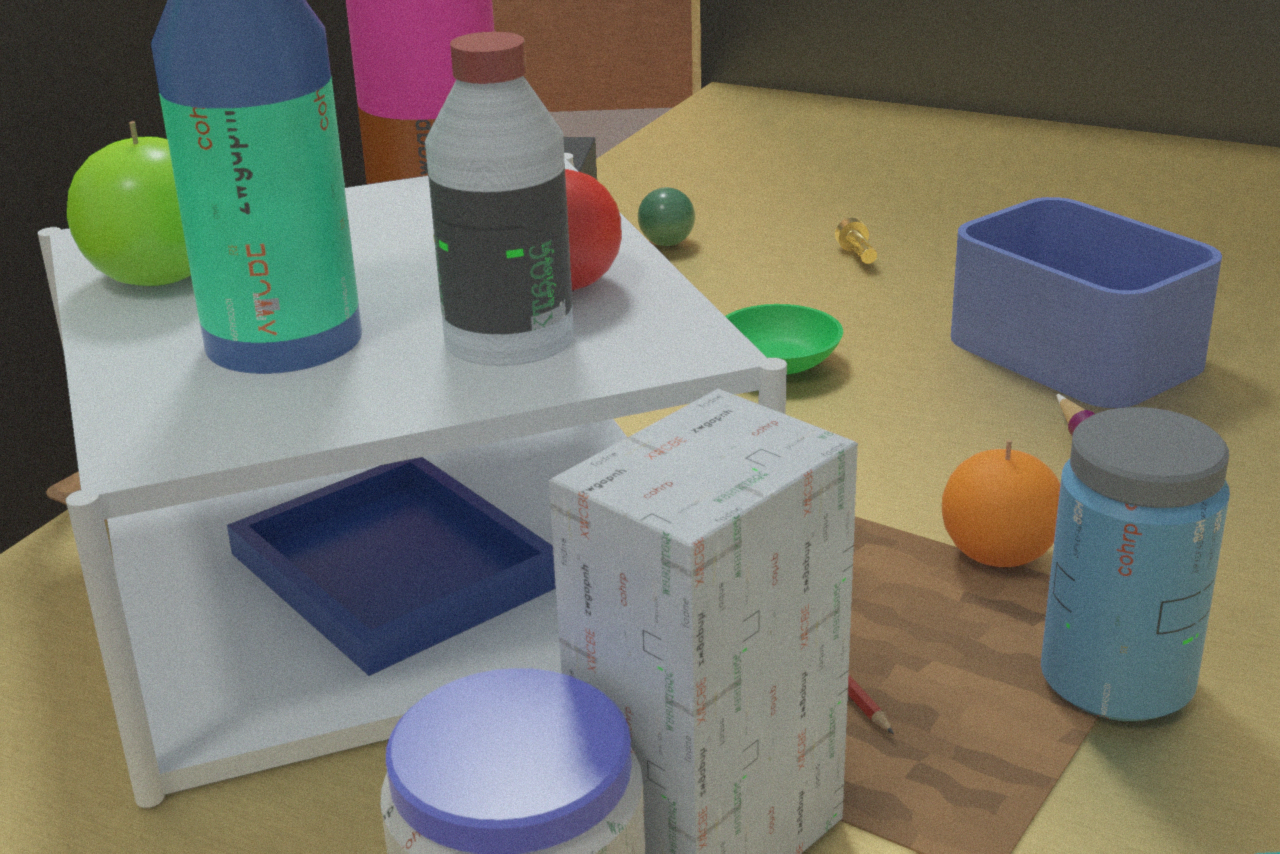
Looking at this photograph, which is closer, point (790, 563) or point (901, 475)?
point (790, 563)

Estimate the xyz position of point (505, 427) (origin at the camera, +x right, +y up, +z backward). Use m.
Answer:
(-0.055, 0.000, -0.656)

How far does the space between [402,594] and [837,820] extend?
245 millimetres

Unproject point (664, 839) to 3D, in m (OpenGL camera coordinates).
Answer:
(0.009, -0.149, -0.586)

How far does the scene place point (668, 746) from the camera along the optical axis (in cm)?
56.3

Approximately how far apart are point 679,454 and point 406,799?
0.148 m

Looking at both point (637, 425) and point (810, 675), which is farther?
point (637, 425)

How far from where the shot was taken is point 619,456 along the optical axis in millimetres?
565

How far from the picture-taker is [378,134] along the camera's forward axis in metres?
0.989

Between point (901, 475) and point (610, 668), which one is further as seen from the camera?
point (901, 475)

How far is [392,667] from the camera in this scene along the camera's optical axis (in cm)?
73.2

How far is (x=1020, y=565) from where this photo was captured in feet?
2.664

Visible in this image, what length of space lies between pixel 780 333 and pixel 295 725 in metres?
0.459

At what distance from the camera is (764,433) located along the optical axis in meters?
0.576

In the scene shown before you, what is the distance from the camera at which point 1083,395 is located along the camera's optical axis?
37.81 inches

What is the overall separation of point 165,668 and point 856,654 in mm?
316

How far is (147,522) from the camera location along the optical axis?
0.849 metres

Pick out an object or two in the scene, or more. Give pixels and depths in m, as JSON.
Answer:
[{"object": "bin", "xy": [1080, 316], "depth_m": 0.943}, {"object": "jar", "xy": [513, 770], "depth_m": 0.529}]
